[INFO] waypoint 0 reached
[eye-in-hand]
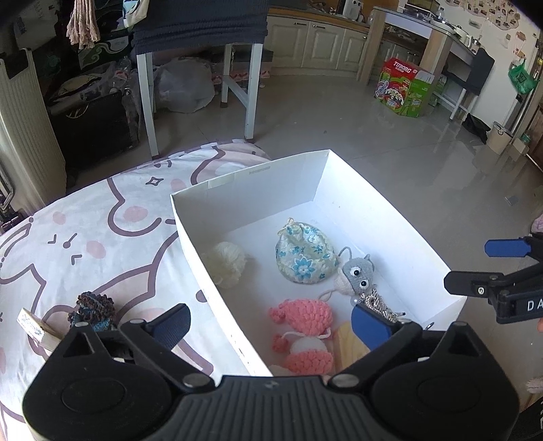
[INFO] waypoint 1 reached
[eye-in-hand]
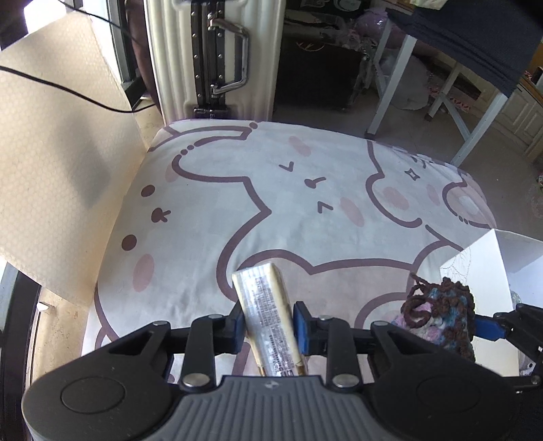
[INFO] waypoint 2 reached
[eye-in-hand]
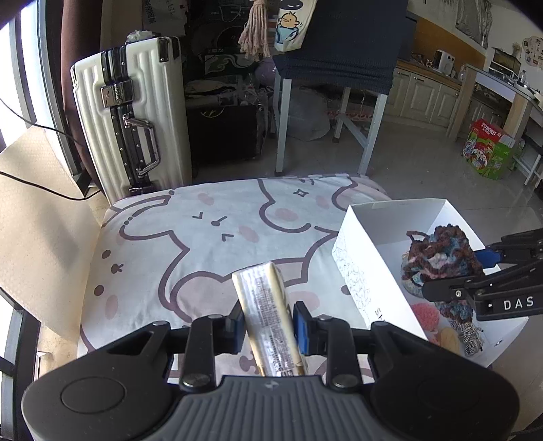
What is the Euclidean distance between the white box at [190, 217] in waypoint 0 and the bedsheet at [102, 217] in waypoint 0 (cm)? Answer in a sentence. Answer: The distance of the white box at [190, 217] in waypoint 0 from the bedsheet at [102, 217] in waypoint 0 is about 21.4 centimeters.
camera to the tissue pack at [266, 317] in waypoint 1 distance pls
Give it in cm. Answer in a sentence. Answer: The camera is separated from the tissue pack at [266, 317] in waypoint 1 by 12.8 centimeters.
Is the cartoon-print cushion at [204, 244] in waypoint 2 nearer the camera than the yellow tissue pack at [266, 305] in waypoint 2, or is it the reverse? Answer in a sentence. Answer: Between the cartoon-print cushion at [204, 244] in waypoint 2 and the yellow tissue pack at [266, 305] in waypoint 2, the one closer to the camera is the yellow tissue pack.
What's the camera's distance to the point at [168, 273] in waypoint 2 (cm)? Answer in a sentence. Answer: The point at [168, 273] in waypoint 2 sits 41.7 centimeters from the camera.
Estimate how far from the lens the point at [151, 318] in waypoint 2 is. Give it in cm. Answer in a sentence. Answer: In camera coordinates, the point at [151, 318] in waypoint 2 has a depth of 35.9 centimeters.
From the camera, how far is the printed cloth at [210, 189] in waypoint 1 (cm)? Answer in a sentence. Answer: From where the picture was taken, the printed cloth at [210, 189] in waypoint 1 is about 34.5 centimeters away.
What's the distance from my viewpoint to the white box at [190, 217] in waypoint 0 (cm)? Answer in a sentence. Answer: The estimated depth of the white box at [190, 217] in waypoint 0 from the camera is 32.6 centimeters.
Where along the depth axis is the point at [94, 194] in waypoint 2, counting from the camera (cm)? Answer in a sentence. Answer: The z-distance from the camera to the point at [94, 194] in waypoint 2 is 65.7 centimeters.
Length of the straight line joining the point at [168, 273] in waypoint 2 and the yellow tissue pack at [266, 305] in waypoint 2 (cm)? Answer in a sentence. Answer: Measured in 3D, the distance from the point at [168, 273] in waypoint 2 to the yellow tissue pack at [266, 305] in waypoint 2 is 33.9 centimeters.
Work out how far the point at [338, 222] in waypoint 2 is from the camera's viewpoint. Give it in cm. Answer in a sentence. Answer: The image puts the point at [338, 222] in waypoint 2 at a depth of 53.1 centimeters.
